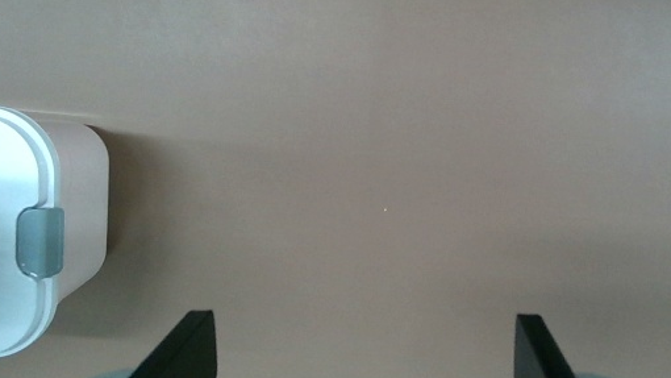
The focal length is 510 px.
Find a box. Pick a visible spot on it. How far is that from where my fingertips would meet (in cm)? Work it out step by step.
Where the fingertips would meet: at (371, 327), depth ≈ 16.4 cm
Box: at (34, 219), depth ≈ 45.6 cm
Ahead = object depth − fingertip depth = 45.6 − 16.4 = 29.2 cm
Right of the fingertips ≈ -32.4 cm
Down from the fingertips ≈ 1.1 cm
Total distance = √(ahead² + right² + down²) = √(29.2² + (-32.4)² + 1.1²) = 43.6 cm
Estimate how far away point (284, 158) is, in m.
0.61
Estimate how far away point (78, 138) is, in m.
0.54
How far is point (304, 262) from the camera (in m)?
0.62
